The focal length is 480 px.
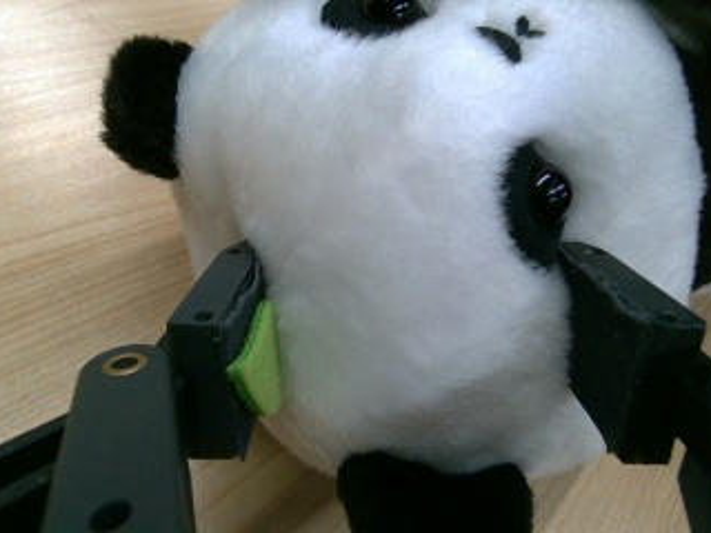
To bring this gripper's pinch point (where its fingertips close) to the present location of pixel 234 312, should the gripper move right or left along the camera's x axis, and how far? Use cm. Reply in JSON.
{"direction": "left", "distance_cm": 3.0}

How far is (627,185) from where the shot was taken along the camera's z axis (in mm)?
97

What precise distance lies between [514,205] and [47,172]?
15.2 cm

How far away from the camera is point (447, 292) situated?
0.088 metres

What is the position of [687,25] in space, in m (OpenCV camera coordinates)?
(0.065, -0.047, 0.093)

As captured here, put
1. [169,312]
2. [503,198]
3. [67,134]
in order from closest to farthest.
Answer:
1. [503,198]
2. [169,312]
3. [67,134]

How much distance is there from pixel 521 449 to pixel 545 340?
0.029 metres

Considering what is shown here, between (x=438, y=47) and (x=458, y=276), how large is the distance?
42 mm

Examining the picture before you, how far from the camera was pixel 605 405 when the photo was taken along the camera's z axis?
0.074 metres

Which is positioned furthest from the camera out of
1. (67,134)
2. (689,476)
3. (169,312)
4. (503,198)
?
(67,134)

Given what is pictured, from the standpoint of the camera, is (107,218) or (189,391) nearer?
(189,391)

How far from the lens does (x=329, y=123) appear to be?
9.2 centimetres

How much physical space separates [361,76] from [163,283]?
0.308 feet

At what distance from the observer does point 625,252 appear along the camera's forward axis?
102mm

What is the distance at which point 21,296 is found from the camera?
0.442ft

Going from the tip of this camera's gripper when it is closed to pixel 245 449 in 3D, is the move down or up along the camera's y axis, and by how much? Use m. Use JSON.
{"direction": "down", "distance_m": 0.027}

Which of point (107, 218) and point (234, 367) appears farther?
point (107, 218)

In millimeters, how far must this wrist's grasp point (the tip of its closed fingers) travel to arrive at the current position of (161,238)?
89

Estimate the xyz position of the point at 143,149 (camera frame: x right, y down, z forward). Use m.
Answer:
(-0.051, -0.028, 0.116)

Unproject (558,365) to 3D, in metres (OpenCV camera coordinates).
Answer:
(0.036, 0.017, 0.084)

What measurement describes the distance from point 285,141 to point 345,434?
0.060 m

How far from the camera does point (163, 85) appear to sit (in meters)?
0.112

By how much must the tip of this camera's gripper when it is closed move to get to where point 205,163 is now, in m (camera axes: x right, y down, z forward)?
(-0.046, -0.026, 0.001)

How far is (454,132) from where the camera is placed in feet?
0.274

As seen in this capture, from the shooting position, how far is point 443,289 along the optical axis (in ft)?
0.289

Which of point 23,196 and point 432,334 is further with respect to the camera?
point 23,196
